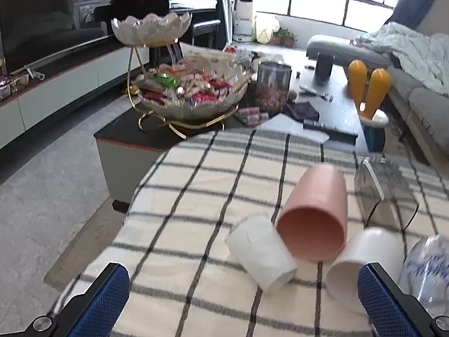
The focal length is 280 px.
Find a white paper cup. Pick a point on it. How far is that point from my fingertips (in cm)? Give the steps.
Where the fingertips would meet: at (242, 259), depth: about 13.1 cm
White paper cup: at (255, 243), depth: about 24.8 cm
Ahead = object depth - fingertip depth = 24.8 - 13.1 = 11.7 cm
Right of the fingertips: about 1.1 cm
Down from the fingertips: about 1.7 cm
Distance = sqrt(ahead^2 + right^2 + down^2) = sqrt(11.7^2 + 1.1^2 + 1.7^2) = 11.9 cm
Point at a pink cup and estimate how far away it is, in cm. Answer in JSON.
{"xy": [313, 219], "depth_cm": 26.6}
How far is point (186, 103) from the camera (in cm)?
59.8
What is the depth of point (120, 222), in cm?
94.5
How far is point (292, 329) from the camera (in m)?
0.225
